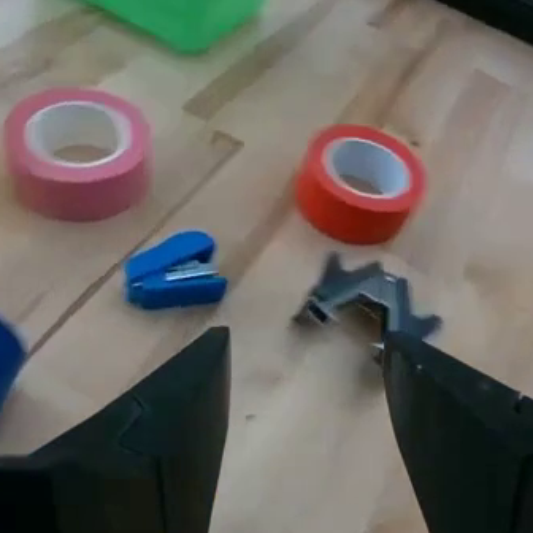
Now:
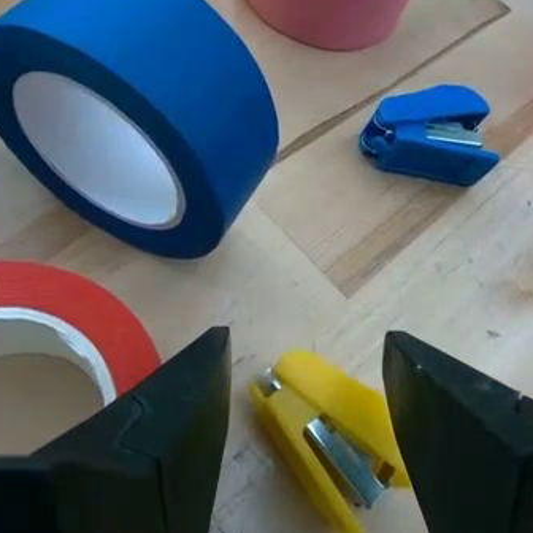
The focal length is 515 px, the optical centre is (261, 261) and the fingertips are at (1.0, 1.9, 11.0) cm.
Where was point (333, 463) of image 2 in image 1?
out of view
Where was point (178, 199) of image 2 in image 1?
out of view
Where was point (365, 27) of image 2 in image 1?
[115, 199]
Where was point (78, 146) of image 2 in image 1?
out of view
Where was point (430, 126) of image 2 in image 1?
[172, 269]
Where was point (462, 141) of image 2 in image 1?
[198, 274]
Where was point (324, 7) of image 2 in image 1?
[75, 196]
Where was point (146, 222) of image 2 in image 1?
out of view
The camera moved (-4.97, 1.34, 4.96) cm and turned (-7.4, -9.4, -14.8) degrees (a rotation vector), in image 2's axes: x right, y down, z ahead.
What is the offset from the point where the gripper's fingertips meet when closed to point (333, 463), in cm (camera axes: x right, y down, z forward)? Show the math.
Match in image 1: out of view, so can't triangulate
Estimated depth ≈ 10.6 cm
Right of the camera = (x - centre x) · depth / focal length = (333 - 261) · 10.6 / 515 = 1.5 cm
Down from the camera = (y - centre y) · depth / focal length = (463 - 261) · 10.6 / 515 = 4.2 cm
From the fingertips = (right, down, depth) - fingertips = (1.5, 4.2, 10.6) - (1.0, 1.9, 11.0) = (0.5, 2.3, -0.4) cm
If I closed now, would that point be between the fingertips? no
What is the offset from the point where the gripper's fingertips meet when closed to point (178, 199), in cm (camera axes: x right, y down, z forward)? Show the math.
Match in image 1: out of view, so can't triangulate
Estimated depth ≈ 10.3 cm
Right of the camera = (x - centre x) · depth / focal length = (178 - 261) · 10.3 / 515 = -1.7 cm
Down from the camera = (y - centre y) · depth / focal length = (199 - 261) · 10.3 / 515 = -1.2 cm
From the fingertips = (right, down, depth) - fingertips = (-1.7, -1.2, 10.3) - (1.0, 1.9, 11.0) = (-2.7, -3.1, -0.7) cm
If I closed now, would that point be between the fingertips? no
